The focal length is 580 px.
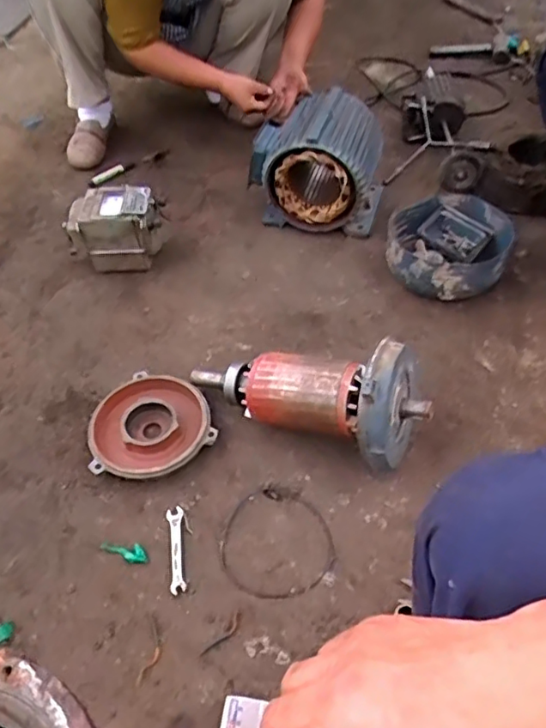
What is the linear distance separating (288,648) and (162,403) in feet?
1.295

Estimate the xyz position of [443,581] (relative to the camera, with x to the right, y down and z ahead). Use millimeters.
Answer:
(91, 116, 312)

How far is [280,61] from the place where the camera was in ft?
4.929

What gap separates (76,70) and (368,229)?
2.444 ft

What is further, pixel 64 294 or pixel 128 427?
pixel 64 294

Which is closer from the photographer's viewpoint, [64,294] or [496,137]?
[64,294]

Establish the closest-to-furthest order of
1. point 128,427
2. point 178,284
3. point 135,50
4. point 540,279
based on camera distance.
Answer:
1. point 128,427
2. point 540,279
3. point 178,284
4. point 135,50

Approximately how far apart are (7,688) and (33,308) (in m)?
0.863

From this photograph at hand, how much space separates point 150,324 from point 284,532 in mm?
482

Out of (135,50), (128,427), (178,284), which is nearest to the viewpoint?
(128,427)

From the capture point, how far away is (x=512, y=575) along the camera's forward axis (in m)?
0.296

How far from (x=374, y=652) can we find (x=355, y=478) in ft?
1.952

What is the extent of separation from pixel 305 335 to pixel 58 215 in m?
0.689

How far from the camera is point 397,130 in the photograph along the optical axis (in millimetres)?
1407

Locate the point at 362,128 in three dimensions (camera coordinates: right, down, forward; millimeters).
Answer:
(175, -459, 1140)

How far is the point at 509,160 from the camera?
119.6 centimetres

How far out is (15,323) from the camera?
1.086 m

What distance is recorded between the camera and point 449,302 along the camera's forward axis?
3.311ft

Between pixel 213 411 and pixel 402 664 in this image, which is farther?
pixel 213 411

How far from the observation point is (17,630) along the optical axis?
0.732 metres

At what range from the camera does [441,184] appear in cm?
126.4

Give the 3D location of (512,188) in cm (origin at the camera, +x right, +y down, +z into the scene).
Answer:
(47.0, -34.4, 114.6)

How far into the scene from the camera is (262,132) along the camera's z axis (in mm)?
1175
